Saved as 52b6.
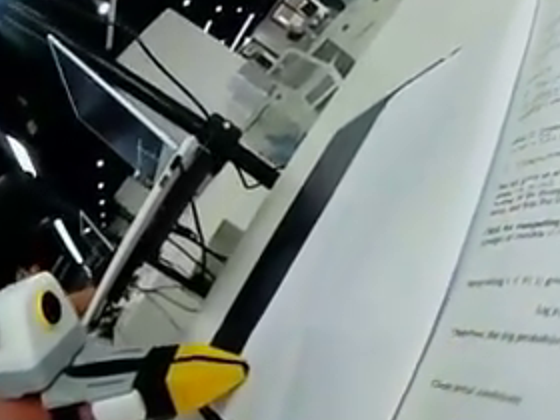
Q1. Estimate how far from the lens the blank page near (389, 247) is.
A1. about 187 mm

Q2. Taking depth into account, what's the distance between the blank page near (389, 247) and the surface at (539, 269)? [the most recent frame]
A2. about 92 mm

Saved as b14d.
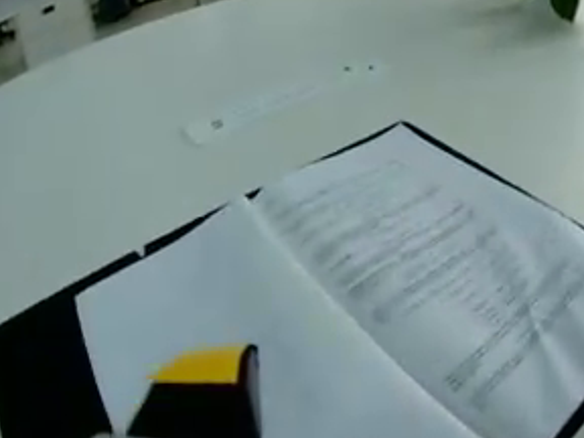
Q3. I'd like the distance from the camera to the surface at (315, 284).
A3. about 300 mm

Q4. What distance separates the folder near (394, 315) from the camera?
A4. about 270 mm

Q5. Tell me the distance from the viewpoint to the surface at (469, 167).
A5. about 366 mm

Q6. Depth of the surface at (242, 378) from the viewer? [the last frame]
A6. about 100 mm

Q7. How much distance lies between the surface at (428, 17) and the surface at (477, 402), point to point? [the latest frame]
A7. about 717 mm

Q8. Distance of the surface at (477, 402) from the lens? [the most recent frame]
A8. about 214 mm

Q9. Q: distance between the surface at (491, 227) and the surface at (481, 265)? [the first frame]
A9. about 15 mm

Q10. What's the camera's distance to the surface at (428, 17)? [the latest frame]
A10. about 714 mm

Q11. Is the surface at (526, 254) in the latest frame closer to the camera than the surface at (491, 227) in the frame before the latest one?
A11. nope

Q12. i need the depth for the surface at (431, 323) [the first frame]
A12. about 125 mm

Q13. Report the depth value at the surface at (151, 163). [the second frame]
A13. about 462 mm

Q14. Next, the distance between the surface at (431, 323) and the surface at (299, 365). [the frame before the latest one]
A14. about 84 mm

